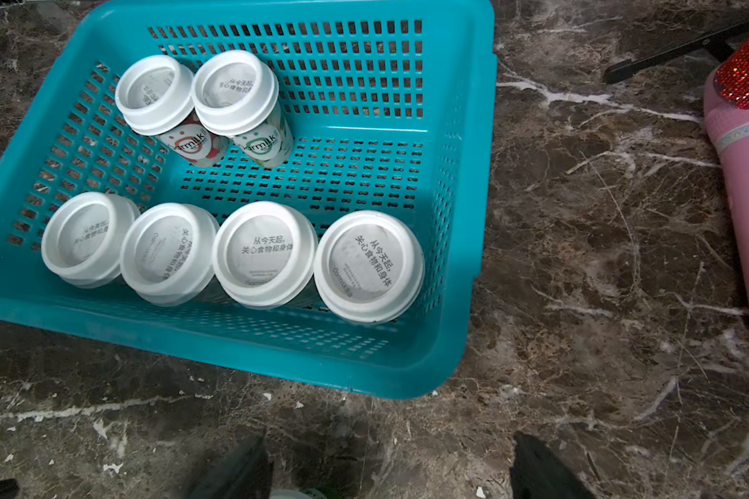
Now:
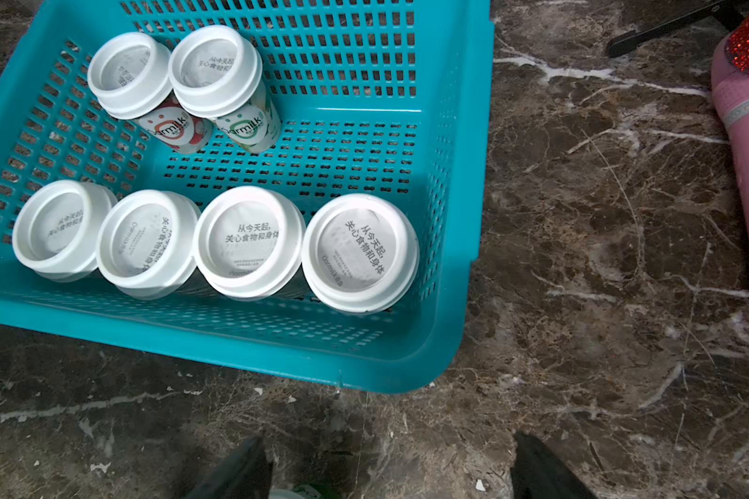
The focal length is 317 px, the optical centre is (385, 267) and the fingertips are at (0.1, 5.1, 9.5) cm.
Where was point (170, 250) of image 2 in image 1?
[190, 260]
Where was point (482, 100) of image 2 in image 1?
[485, 123]
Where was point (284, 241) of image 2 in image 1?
[298, 253]
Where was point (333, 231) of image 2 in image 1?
[343, 245]
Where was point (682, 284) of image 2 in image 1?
[676, 301]
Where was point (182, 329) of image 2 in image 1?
[198, 334]
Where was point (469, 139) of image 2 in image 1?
[473, 160]
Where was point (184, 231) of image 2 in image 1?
[203, 242]
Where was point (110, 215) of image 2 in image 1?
[133, 225]
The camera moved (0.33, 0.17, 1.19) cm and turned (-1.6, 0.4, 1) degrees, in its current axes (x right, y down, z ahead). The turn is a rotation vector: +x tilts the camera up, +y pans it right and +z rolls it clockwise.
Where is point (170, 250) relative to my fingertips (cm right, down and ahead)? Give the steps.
Match in image 1: (190, 260)
Lens distortion: small
With the camera's turn undone = (190, 260) rotated by (1.6, -0.4, -1) degrees = (187, 255)
Parallax in x = 187 - 170 = 17 px
Pixels from centre = 187 - 385 = -198 px
Depth = (focal length × move right - pixels from centre × move ahead) / parallax = (317 × 0.33 - (-198) × 1.19) / 17 = (104.61 - (-235.62)) / 17 = 340.23 / 17 = 20.0 cm
Right of the camera = (x - centre x) × depth / focal length = (170 - 385) × 20.0 / 317 = -13.6 cm
Down from the camera = (y - centre y) × depth / focal length = (250 - 267) × 20.0 / 317 = -1.1 cm
From the fingertips = (right, down, depth) - fingertips = (-13.6, -1.1, 20.0) - (0.1, 5.1, 9.5) = (-13.7, -6.2, 10.5) cm
Would the fingertips close on that exact spot? no
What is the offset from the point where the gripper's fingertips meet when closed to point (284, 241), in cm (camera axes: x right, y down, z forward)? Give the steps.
Match in image 1: (298, 253)
Lens distortion: small
With the camera's turn undone = (298, 253) rotated by (1.6, -0.4, -1) degrees = (295, 246)
Parallax in x = 295 - 284 = 11 px
Pixels from centre = 295 - 385 = -90 px
Depth = (focal length × move right - pixels from centre × move ahead) / parallax = (317 × 0.33 - (-90) × 1.19) / 11 = (104.61 - (-107.1)) / 11 = 211.71 / 11 = 19.2 cm
Right of the camera = (x - centre x) × depth / focal length = (284 - 385) × 19.2 / 317 = -6.1 cm
Down from the camera = (y - centre y) × depth / focal length = (241 - 267) × 19.2 / 317 = -1.6 cm
From the fingertips = (right, down, depth) - fingertips = (-6.1, -1.6, 19.2) - (0.1, 5.1, 9.5) = (-6.2, -6.7, 9.7) cm
Would the fingertips close on that exact spot? no
